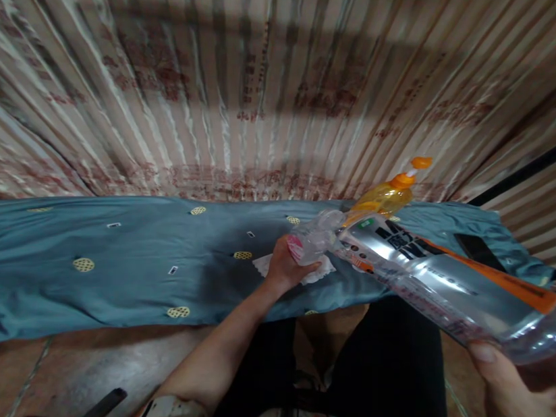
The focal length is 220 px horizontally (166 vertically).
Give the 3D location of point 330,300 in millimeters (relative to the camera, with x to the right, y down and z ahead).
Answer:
(102, 237, 395)

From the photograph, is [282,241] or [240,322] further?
[282,241]

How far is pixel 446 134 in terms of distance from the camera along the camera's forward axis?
97.4 cm

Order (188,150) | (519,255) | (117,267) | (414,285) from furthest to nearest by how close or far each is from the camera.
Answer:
(188,150)
(519,255)
(117,267)
(414,285)

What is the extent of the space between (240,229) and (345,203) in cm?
32.3

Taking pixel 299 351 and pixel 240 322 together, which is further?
pixel 299 351

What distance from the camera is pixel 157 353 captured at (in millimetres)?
609

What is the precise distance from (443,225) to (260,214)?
1.744 feet

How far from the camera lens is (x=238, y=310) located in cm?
29.5

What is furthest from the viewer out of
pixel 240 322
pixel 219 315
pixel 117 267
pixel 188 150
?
pixel 188 150

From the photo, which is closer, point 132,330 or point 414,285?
point 414,285

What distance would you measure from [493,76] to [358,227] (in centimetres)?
108.8

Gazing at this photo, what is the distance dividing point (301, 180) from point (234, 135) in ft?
1.315

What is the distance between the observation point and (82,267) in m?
0.392

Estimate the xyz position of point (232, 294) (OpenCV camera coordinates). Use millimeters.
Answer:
(-84, 213, 380)

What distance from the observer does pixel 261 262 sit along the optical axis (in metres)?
0.448

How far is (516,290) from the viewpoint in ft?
0.485

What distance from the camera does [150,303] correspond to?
353mm

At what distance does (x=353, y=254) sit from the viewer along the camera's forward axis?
227 mm

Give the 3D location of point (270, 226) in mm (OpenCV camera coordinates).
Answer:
(-18, 61, 542)

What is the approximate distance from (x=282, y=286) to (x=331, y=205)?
14.50 inches

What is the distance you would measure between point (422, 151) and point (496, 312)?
1.111 metres

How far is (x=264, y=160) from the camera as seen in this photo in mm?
1068
